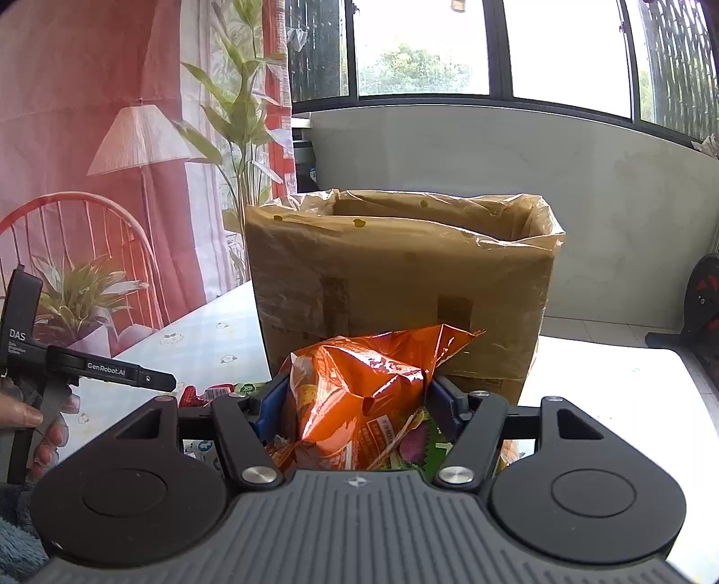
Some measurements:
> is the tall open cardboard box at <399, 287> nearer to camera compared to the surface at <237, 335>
yes
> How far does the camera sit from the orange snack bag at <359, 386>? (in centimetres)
Roughly 11.2 cm.
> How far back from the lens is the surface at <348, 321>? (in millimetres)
Its depth is about 312 mm.
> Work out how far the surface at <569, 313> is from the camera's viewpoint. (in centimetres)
Around 145.9 cm.
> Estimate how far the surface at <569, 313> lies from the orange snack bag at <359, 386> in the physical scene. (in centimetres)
The distance is about 172.3 cm.
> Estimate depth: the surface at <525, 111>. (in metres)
I'd say 1.157 m.
